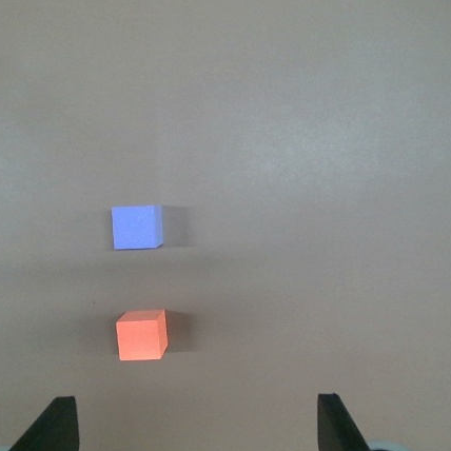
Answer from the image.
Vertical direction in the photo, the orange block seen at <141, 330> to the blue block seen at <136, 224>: up.
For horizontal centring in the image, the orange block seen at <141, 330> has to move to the right.
